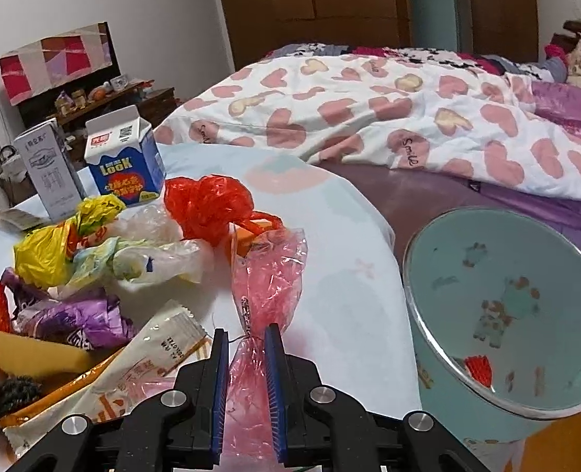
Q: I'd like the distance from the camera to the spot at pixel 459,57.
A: 141.7 cm
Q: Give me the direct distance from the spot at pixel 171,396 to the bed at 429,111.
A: 84.0 cm
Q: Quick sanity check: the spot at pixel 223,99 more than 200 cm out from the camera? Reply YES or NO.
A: NO
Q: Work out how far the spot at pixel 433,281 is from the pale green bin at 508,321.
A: 13.0 cm
